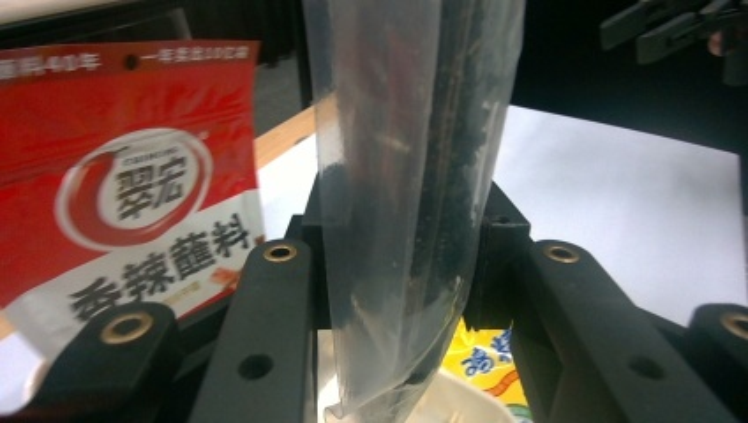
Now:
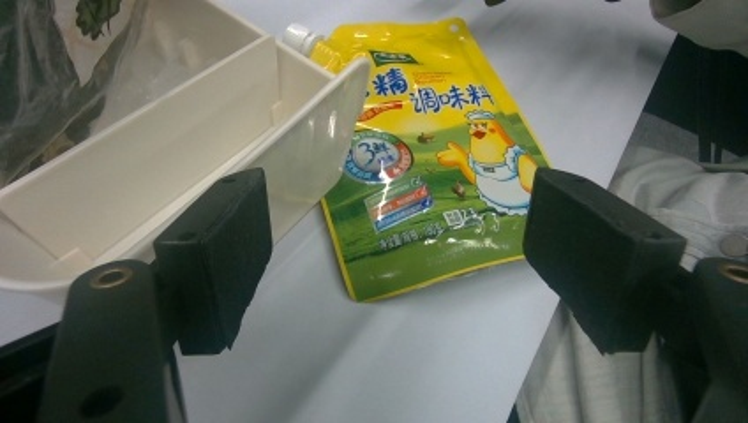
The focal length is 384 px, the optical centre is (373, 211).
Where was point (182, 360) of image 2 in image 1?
out of view
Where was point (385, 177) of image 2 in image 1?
out of view
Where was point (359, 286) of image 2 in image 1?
out of view
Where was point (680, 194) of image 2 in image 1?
out of view
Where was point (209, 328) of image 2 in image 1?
on the gripper
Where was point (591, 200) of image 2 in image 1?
on the gripper
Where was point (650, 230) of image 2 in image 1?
on the gripper
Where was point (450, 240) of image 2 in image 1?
out of view
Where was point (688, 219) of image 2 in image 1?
out of view
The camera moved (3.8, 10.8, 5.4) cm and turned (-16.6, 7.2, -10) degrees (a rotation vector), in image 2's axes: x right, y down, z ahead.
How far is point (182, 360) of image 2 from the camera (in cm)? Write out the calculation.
Same point in image 1: out of view, so can't triangulate
Estimated depth ≈ 15.7 cm
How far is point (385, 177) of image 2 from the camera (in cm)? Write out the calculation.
Same point in image 1: out of view, so can't triangulate
Estimated depth ≈ 20.7 cm
